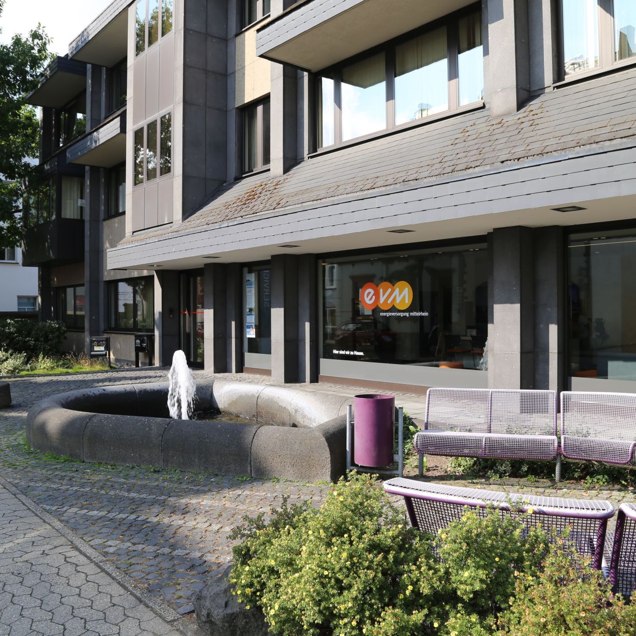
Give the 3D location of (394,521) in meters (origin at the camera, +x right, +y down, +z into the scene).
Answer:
(0.41, 1.09, 3.15)

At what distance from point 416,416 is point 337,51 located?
338 inches

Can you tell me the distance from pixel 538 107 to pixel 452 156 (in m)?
1.51

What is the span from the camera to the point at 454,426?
6.93 meters

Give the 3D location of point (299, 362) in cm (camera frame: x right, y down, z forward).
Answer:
(-46, 108, 1446)

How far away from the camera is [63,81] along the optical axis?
82.9 ft

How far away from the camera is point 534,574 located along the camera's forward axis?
8.90 ft

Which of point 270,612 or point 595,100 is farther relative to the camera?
point 595,100

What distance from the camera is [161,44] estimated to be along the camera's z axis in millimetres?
17797

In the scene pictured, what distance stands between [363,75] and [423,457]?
9.80 metres

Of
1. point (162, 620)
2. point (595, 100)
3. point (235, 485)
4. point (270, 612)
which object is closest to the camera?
point (270, 612)

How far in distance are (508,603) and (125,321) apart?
2119 cm

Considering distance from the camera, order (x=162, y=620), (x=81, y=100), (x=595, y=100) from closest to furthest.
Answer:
(x=162, y=620), (x=595, y=100), (x=81, y=100)

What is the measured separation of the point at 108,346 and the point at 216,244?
829cm

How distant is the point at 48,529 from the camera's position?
505 centimetres

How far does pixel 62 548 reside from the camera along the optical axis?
461 cm

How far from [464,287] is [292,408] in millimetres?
4380

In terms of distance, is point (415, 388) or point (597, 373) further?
point (415, 388)

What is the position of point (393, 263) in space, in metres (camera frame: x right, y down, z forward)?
(1.60, -1.16, 12.55)

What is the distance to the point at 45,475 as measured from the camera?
22.4 feet

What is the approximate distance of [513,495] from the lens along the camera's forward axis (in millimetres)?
3238

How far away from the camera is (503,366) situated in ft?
31.5
